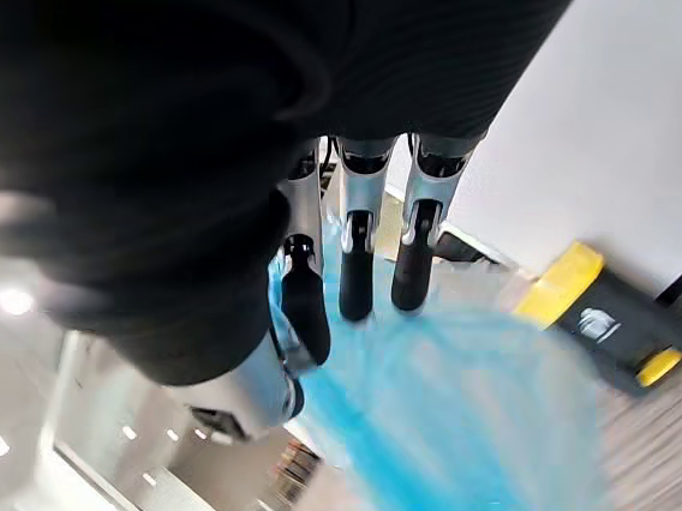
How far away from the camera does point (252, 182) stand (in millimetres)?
61

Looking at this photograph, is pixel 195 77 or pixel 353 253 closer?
pixel 195 77

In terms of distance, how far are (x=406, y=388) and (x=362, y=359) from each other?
1.14 inches

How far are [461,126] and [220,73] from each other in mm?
48

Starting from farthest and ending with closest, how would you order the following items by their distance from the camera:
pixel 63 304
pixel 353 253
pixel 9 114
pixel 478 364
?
pixel 478 364, pixel 353 253, pixel 63 304, pixel 9 114

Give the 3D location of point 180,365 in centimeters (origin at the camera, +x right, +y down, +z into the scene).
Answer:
(-3.5, 2.4, 7.8)

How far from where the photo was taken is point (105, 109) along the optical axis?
46 millimetres

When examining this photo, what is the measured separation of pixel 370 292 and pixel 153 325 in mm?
98

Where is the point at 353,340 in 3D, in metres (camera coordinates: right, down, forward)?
(0.005, 0.037, 0.158)

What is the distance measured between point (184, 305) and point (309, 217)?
0.064m

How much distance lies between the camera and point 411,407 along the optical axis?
16.6 cm

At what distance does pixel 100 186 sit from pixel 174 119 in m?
0.014

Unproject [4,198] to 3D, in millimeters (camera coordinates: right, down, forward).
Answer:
(-44, -7, 47)

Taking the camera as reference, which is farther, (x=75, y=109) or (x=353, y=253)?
(x=353, y=253)

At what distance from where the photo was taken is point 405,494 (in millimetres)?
148

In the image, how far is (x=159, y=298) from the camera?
63mm

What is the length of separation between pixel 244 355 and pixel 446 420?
126 millimetres

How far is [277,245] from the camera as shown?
7.7 centimetres

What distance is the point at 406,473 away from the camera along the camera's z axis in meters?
0.152

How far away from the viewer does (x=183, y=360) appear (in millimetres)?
78

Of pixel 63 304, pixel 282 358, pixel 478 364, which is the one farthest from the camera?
pixel 478 364

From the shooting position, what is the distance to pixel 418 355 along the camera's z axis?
7.05 inches

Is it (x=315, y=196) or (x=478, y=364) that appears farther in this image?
(x=478, y=364)
